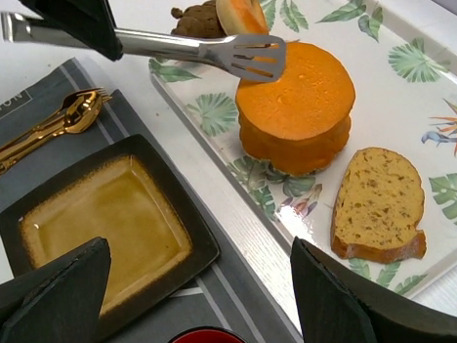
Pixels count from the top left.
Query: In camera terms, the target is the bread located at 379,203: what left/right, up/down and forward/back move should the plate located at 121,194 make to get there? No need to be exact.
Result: 27 cm to the right / 1 cm down / 7 cm back
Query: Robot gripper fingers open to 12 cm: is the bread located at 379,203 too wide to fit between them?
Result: no
